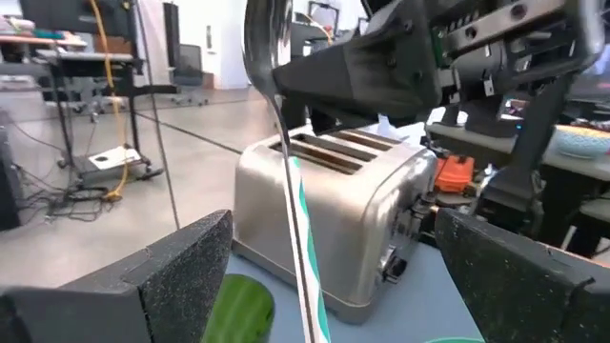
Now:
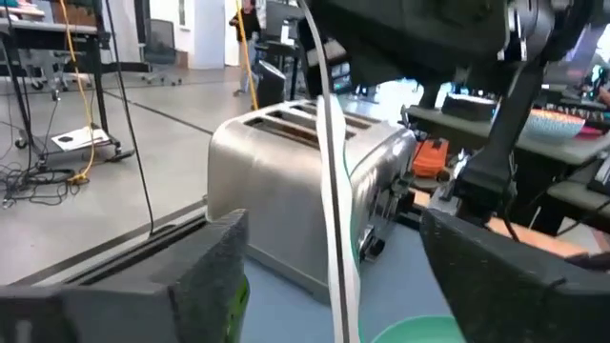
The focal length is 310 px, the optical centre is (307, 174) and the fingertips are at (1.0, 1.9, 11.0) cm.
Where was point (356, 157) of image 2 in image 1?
[378, 179]
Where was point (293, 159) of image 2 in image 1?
[314, 181]
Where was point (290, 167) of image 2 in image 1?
[311, 188]
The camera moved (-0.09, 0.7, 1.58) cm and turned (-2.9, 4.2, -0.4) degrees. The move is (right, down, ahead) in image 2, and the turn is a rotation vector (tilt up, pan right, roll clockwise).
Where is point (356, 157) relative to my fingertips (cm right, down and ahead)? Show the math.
Match in image 1: (378, 179)
Lens distortion: small
Without the rotation = (378, 179) rotated by (2.9, -4.2, 0.4) degrees = (354, 164)
Shift in y = 164 - 157 = 7 px, too small to triangulate
Estimated depth ≈ 36.9 cm
Right of the camera = (x - centre x) × depth / focal length = (356 - 307) × 36.9 / 310 = 5.8 cm
Down from the camera = (y - centre y) × depth / focal length = (157 - 174) × 36.9 / 310 = -2.0 cm
Offset = (right, down, depth) - fingertips = (5.8, -2.0, 36.9) - (1.0, 1.9, 11.0) = (4.8, -3.9, 25.9) cm
Would closing now pinch that exact spot? no
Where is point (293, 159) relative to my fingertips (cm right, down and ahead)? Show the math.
Match in image 1: (314, 181)
Lens distortion: small
Without the rotation = (314, 181) rotated by (2.9, -4.2, 0.4) degrees = (291, 165)
Shift in y = 165 - 159 = 6 px, too small to triangulate
Estimated depth ≈ 37.1 cm
Right of the camera = (x - centre x) × depth / focal length = (293 - 307) × 37.1 / 310 = -1.7 cm
Down from the camera = (y - centre y) × depth / focal length = (159 - 174) × 37.1 / 310 = -1.8 cm
Offset = (right, down, depth) - fingertips = (-1.7, -1.8, 37.1) - (1.0, 1.9, 11.0) = (-2.7, -3.7, 26.1) cm
Would closing now pinch that exact spot? no
